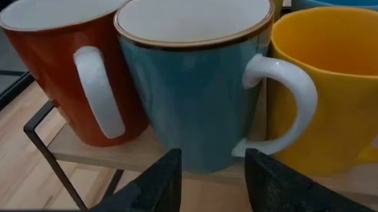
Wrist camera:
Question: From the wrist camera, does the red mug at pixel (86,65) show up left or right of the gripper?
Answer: Left.

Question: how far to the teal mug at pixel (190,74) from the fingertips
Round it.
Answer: 5 cm.

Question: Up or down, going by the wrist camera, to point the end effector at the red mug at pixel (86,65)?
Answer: Up.

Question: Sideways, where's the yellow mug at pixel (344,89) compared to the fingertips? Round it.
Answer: 7 cm to the right.

